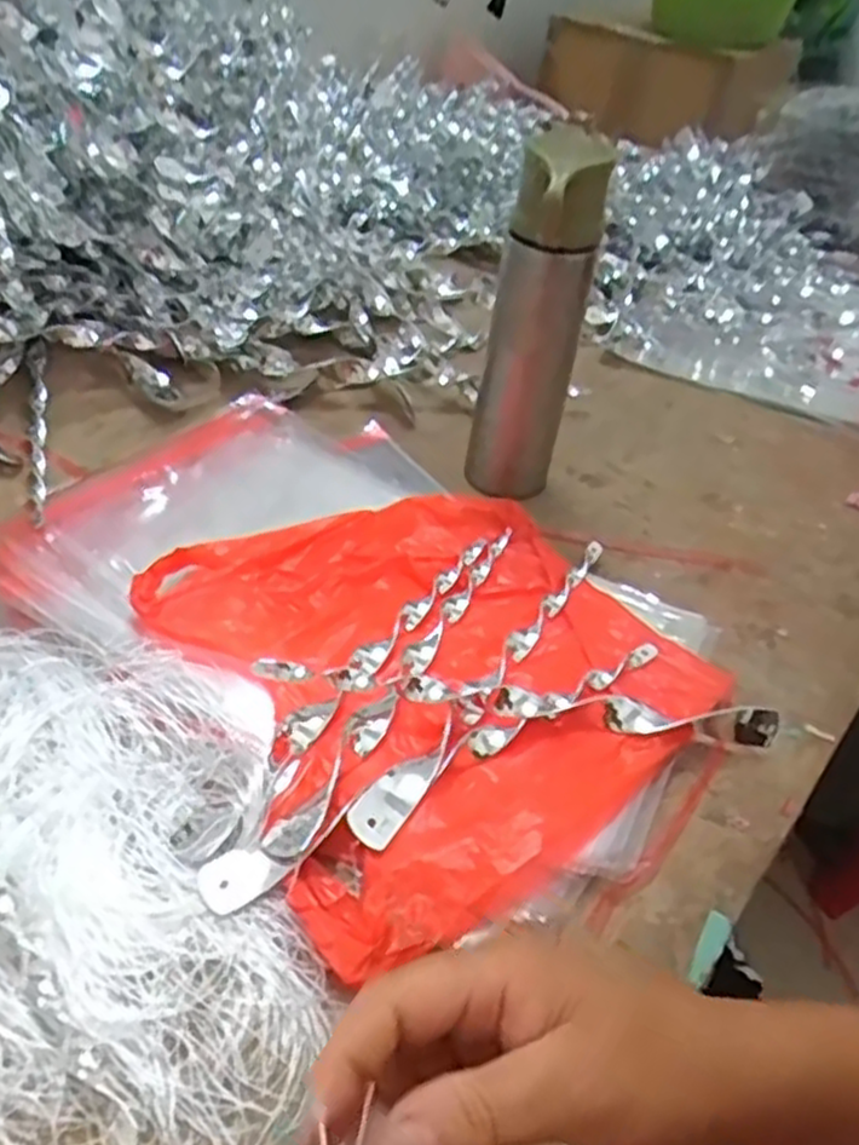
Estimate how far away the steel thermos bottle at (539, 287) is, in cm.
60.0
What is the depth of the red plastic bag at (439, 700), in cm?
50.7
